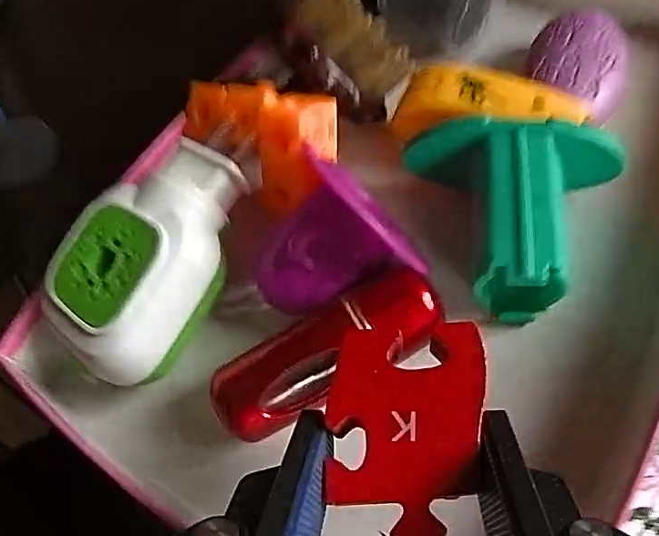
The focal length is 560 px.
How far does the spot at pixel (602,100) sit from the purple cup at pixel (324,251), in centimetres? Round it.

13 cm

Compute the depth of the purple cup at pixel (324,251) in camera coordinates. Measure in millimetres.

166 mm

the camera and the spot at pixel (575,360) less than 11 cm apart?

no

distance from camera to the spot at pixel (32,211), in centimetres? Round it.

26 cm

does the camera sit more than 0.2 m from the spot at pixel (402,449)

no

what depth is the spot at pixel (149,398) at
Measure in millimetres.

183 mm

